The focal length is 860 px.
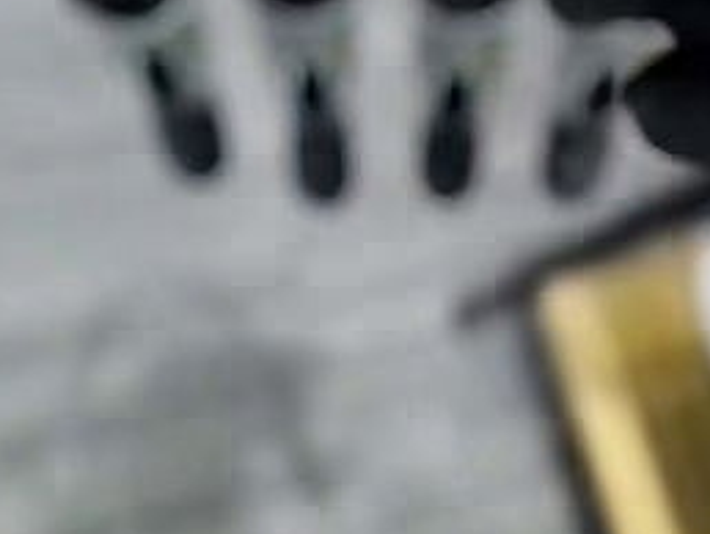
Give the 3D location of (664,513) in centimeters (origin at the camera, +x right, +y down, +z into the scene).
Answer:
(21.9, 17.4, 58.2)

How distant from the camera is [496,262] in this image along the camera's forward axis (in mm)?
715

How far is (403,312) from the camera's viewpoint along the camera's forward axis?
0.683 metres

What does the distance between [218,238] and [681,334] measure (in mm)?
360

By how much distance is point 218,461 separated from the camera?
616 millimetres

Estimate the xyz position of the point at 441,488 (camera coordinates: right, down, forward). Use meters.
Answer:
(0.067, 0.171, 0.649)

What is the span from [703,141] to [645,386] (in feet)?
1.882

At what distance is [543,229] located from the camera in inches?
29.04

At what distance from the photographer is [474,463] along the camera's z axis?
0.661 metres

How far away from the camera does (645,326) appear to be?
0.636m

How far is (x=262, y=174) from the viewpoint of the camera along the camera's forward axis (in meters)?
0.683

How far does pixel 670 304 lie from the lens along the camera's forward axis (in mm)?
654

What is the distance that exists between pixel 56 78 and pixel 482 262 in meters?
0.354

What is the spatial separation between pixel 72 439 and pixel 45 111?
0.240 m

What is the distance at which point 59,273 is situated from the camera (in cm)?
62.9

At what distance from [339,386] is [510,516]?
0.170m

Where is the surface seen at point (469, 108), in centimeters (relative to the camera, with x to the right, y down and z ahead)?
(2.3, -3.1, 17.0)
